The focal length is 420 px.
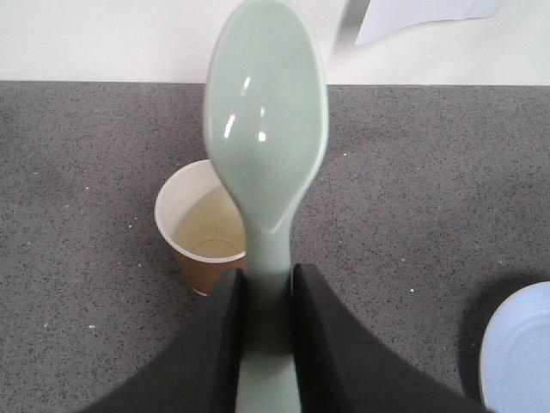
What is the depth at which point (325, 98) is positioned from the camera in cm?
13.0

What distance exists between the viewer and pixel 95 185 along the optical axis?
45.9cm

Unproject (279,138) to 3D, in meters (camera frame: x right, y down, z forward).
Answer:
(0.004, -0.014, 0.125)

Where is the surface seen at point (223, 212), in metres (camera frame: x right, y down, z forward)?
(-0.038, 0.022, 0.383)

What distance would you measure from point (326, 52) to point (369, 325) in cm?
32.3

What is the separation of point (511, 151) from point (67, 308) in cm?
54.2

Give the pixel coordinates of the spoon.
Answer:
(265, 113)

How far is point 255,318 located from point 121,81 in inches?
19.43

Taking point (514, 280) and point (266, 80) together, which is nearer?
point (266, 80)

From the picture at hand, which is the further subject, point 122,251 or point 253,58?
point 122,251

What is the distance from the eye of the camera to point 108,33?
476mm

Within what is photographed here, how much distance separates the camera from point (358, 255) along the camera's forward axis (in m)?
0.447

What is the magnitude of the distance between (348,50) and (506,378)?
1.270ft

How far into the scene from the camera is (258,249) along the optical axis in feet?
0.382

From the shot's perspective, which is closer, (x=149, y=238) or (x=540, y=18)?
(x=149, y=238)

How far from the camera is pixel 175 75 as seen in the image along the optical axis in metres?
0.538

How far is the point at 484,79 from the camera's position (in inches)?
23.48

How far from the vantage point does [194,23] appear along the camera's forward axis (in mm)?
474
